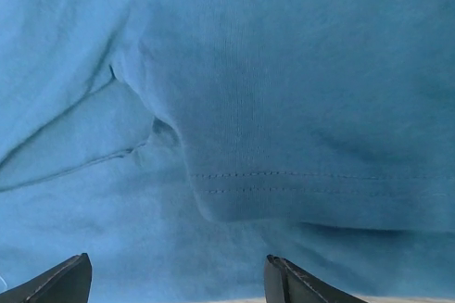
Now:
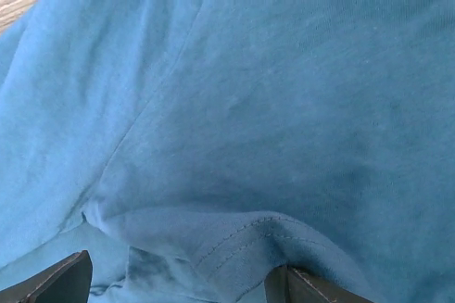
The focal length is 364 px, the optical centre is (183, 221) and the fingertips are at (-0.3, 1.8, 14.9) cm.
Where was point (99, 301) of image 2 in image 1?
[125, 163]
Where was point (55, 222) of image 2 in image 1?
[83, 78]
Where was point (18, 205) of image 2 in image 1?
[50, 66]
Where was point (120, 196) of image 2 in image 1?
[144, 44]
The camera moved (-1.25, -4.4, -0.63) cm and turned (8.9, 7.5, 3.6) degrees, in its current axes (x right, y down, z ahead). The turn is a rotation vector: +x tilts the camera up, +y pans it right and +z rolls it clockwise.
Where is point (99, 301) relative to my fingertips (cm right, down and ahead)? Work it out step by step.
Match in image 1: (125, 163)
Lens distortion: small
Without the rotation = (125, 163) rotated by (-8.9, -7.5, -3.6) degrees = (74, 225)
Shift in y = 225 - 301 = -76 px
Pixels from centre = 225 - 221 = 4 px
Depth = (focal length * move down - pixels from centre * move ahead) / shift = (364 * (-4.4) - 4 * (-0.63)) / (-76) = (-1601.6 - (-2.52)) / (-76) = -1599.08 / (-76) = 21.0 cm
Right of the camera = (x - centre x) * depth / focal length = (99 - 183) * 21.0 / 364 = -4.8 cm
Down from the camera = (y - centre y) * depth / focal length = (301 - 221) * 21.0 / 364 = 4.6 cm
From the fingertips = (right, down, depth) - fingertips = (-4.8, 4.6, 21.0) - (-0.3, 1.8, 14.9) = (-4.5, 2.8, 6.1) cm
Would closing now pinch that exact spot? no
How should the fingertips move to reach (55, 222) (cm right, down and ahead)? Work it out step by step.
Match in image 1: (83, 78)
Lens distortion: small
Without the rotation = (83, 78) rotated by (-8.9, -7.5, -3.6) degrees = (28, 143)
Shift in y = 143 - 222 = -79 px
Pixels from centre = 143 - 221 = -78 px
Depth = (focal length * move down - pixels from centre * move ahead) / shift = (364 * (-4.4) - (-78) * (-0.63)) / (-79) = (-1601.6 - 49.14) / (-79) = -1650.74 / (-79) = 20.9 cm
Right of the camera = (x - centre x) * depth / focal length = (55 - 183) * 20.9 / 364 = -7.3 cm
Down from the camera = (y - centre y) * depth / focal length = (222 - 221) * 20.9 / 364 = 0.1 cm
From the fingertips = (right, down, depth) - fingertips = (-7.3, 0.1, 20.9) - (-0.3, 1.8, 14.9) = (-7.0, -1.7, 6.0) cm
Would closing now pinch that exact spot? no
